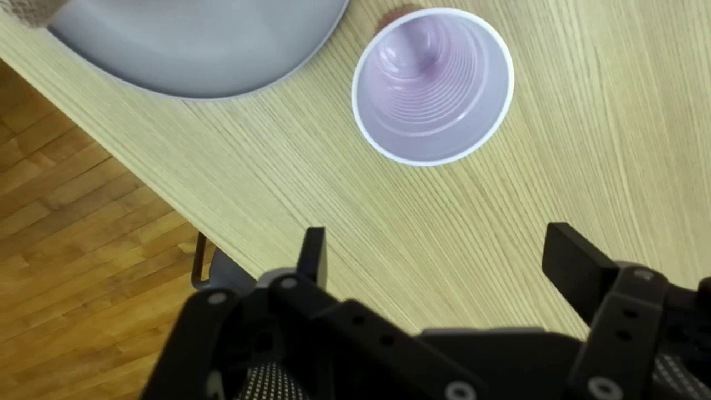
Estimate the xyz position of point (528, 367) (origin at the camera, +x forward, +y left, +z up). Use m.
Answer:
(0.084, -0.035, -0.036)

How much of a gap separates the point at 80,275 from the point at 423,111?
5.220 feet

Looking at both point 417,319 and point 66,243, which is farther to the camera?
point 66,243

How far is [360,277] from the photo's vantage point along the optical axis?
1.576 feet

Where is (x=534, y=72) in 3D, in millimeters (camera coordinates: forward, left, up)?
(346, -149, 105)

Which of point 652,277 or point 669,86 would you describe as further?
point 669,86

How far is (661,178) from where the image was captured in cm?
40.8

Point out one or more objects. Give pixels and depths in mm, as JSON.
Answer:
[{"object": "grey plate", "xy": [210, 61], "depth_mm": 328}, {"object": "cup", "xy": [428, 111], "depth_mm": 296}]

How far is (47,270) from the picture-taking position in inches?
56.33

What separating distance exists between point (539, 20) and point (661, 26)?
0.330 ft

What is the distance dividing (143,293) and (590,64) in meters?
1.602

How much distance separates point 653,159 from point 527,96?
153 millimetres

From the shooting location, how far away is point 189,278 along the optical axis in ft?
4.803

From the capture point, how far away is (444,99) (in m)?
0.295

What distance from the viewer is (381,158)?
0.389 metres

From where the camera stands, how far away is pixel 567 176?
0.405 m

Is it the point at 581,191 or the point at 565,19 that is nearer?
the point at 565,19

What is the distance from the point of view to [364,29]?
323 millimetres
